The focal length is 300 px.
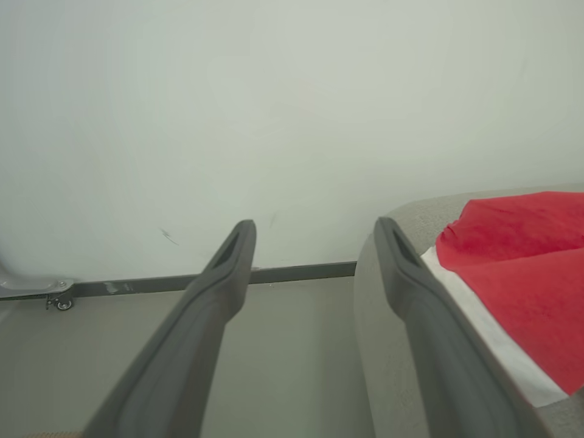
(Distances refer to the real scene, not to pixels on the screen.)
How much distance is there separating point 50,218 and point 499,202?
0.929 m

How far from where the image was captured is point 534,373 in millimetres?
150

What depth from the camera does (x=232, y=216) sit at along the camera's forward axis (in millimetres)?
732

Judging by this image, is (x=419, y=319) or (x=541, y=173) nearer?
(x=419, y=319)

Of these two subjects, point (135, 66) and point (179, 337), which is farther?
point (135, 66)

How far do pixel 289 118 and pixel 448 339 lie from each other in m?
0.616

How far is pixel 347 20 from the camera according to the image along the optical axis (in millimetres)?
549

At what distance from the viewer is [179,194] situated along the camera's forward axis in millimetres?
721

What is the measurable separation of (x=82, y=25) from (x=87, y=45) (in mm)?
32

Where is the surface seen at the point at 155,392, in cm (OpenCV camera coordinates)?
(-2.7, 3.5, 5.8)

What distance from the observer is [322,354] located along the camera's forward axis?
24.73 inches

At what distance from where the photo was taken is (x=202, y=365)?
0.229ft

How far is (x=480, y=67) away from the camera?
1.872 ft

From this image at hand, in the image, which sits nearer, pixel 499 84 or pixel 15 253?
pixel 499 84

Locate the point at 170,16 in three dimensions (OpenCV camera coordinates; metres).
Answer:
(-0.217, -0.360, 0.559)

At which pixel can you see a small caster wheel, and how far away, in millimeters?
(61, 301), 812 millimeters

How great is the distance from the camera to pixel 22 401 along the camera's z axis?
23.13 inches
